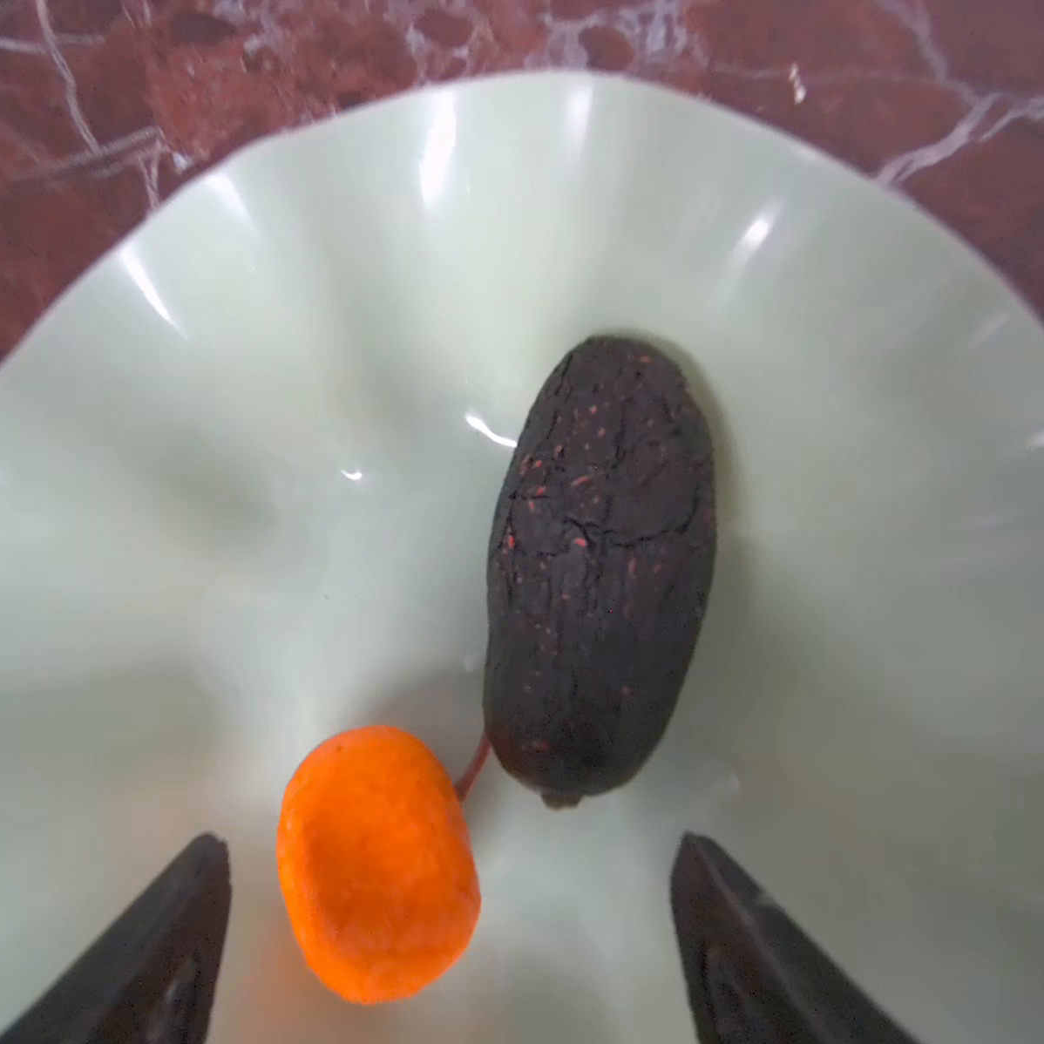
Tell me how far into the scene the small orange sits, measured from the camera.
~11.3 centimetres
Tell me how far into the scene the avocado sits, measured from the camera.
~11.2 centimetres
how wide would u say the small orange is
~3.8 centimetres
How wide is the avocado where the fingers would close on it?
~4.3 centimetres
